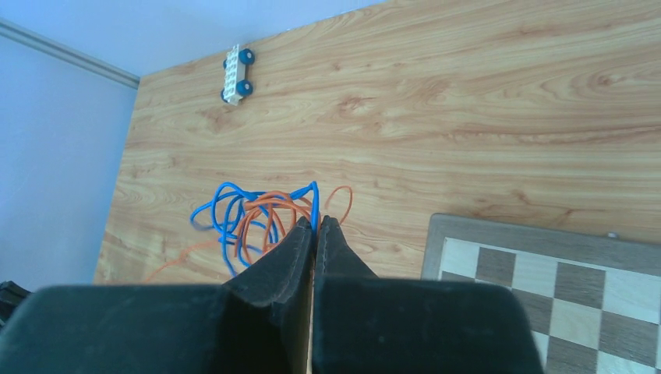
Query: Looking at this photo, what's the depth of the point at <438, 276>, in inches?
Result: 12.9 in
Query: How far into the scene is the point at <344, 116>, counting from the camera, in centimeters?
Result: 47.0 cm
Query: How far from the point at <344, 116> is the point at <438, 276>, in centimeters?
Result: 24.9 cm
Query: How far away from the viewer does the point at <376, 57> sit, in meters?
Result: 0.456 m
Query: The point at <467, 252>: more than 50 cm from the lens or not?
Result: no
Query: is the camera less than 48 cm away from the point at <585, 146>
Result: yes
